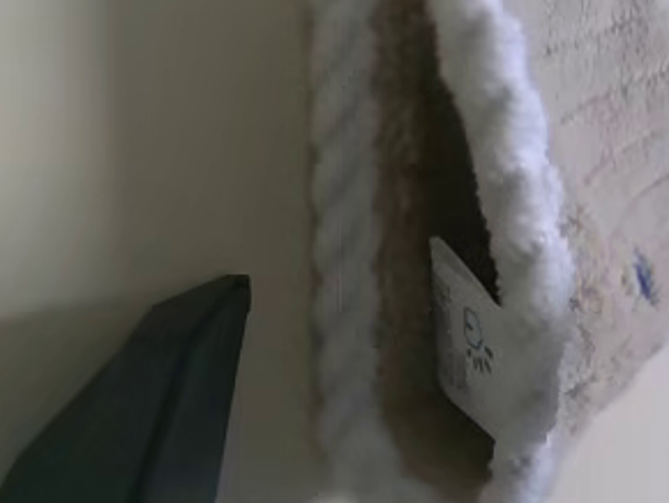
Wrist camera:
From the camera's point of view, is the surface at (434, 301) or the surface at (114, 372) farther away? surface at (434, 301)
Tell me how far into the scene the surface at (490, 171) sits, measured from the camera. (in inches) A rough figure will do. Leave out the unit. 4
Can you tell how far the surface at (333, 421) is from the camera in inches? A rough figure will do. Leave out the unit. 6
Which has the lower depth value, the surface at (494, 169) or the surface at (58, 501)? surface at (58, 501)
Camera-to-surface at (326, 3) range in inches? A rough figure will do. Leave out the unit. 5
